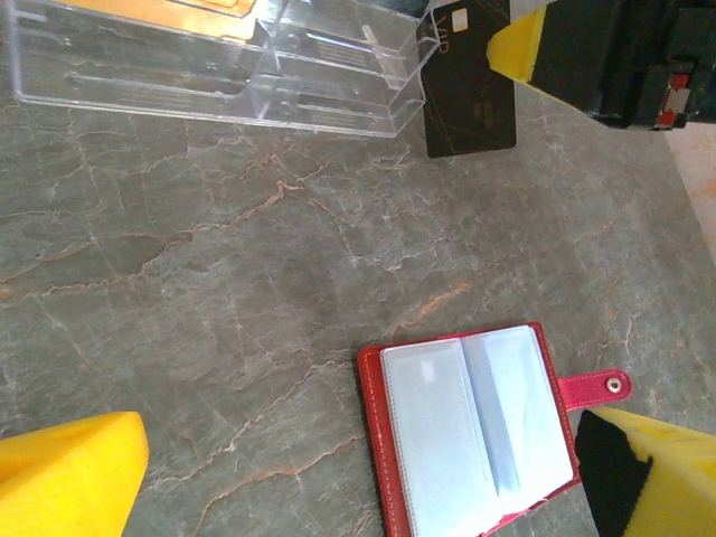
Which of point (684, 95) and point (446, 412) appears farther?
point (446, 412)

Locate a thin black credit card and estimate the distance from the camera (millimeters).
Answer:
[470,85], 252 millimeters

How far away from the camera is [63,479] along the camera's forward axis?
7.1cm

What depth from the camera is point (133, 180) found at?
17.9cm

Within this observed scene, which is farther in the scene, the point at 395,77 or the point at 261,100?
the point at 395,77

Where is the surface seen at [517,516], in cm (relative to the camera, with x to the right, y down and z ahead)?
(9.2, 13.8, 24.3)

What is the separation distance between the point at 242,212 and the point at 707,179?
0.738 meters

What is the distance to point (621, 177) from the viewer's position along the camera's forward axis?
49.6 centimetres

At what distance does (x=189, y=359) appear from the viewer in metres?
0.171

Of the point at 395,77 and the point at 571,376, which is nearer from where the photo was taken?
the point at 395,77

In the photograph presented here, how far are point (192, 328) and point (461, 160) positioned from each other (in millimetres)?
228

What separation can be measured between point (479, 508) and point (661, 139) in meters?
0.644

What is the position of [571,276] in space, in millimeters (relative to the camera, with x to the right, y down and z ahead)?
(180, 6, 360)

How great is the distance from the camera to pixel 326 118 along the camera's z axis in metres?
0.253

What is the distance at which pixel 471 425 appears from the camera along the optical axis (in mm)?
233

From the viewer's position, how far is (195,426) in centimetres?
16.5

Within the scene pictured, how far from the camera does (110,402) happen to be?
15.1cm

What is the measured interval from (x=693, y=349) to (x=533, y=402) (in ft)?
1.044
